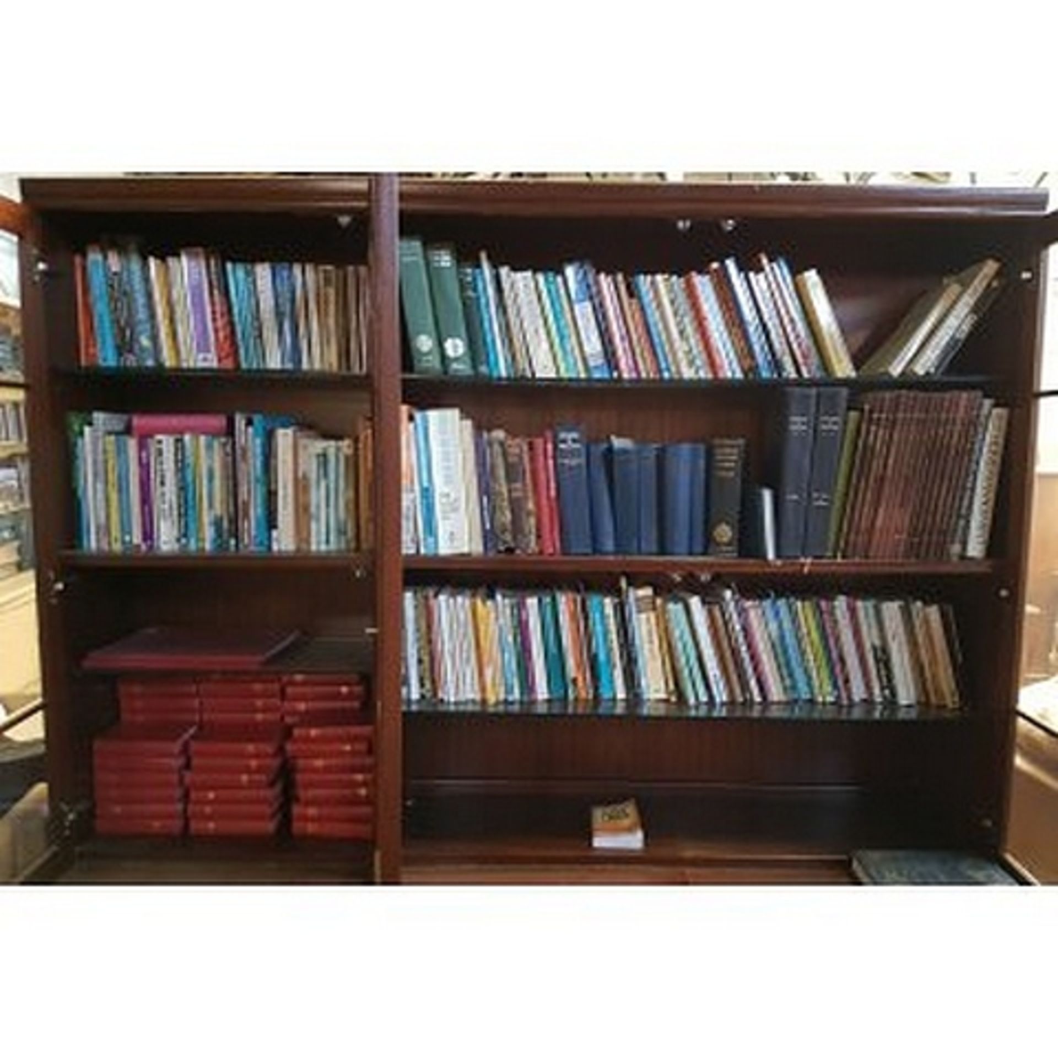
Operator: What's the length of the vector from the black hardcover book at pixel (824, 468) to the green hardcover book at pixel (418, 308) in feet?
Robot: 2.5 ft
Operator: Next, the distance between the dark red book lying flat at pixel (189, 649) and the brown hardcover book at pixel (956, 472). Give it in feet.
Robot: 4.7 ft
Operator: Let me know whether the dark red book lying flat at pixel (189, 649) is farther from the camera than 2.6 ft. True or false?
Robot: True
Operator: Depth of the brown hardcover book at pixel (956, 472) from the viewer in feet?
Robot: 5.9 ft
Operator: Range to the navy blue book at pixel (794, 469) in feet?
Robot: 5.9 ft
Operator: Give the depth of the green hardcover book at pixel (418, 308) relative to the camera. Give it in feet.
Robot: 5.8 ft
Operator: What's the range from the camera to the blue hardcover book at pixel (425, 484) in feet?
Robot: 5.9 ft
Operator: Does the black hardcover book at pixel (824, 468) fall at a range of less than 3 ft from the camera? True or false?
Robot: False
